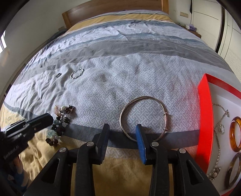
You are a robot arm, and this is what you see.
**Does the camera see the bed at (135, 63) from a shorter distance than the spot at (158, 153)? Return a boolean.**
false

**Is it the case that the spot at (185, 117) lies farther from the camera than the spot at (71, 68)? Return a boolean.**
false

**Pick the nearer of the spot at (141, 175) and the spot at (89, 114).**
spot at (141, 175)

